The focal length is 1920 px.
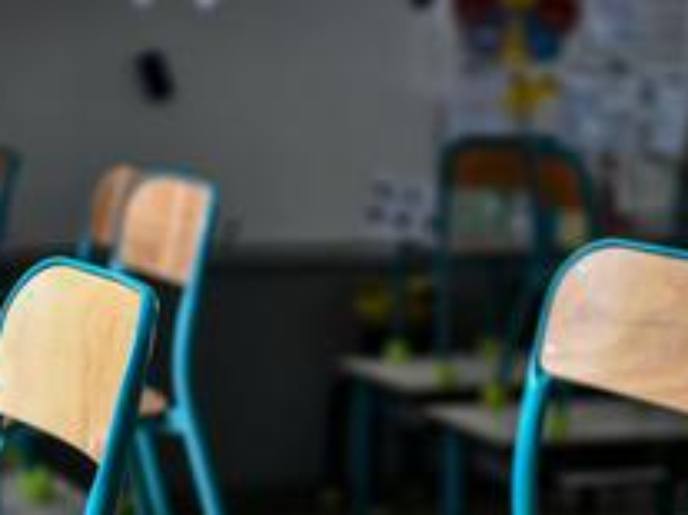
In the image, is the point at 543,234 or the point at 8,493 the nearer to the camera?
the point at 8,493

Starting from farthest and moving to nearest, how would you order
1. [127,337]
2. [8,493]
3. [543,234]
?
[543,234] → [8,493] → [127,337]

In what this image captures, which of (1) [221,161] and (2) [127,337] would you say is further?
(1) [221,161]

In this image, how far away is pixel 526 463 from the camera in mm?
2142

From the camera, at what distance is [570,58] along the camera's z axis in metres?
5.97

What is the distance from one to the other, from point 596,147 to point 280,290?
121 cm

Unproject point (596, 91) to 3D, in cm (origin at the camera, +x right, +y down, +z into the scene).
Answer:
(79, -52, 604)

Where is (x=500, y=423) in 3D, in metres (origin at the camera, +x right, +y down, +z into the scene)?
(0.33, 0.36, 4.08)

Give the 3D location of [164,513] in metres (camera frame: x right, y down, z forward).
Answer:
(-0.29, 0.41, 3.07)

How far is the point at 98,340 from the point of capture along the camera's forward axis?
1650 mm

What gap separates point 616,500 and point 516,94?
1297 mm

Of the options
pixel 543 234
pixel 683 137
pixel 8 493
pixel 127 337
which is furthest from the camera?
pixel 683 137

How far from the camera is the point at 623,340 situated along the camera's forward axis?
80.1 inches

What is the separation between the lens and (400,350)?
5.01m

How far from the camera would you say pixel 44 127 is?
5.28 meters

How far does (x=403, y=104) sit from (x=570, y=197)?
2.71ft

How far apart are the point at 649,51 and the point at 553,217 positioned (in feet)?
3.95

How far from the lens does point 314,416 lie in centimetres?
563

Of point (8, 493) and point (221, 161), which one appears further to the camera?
point (221, 161)

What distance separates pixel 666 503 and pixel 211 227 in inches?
60.6

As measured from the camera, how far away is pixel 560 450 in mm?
4112

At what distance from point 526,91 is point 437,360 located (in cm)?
135

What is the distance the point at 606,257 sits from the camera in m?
2.08
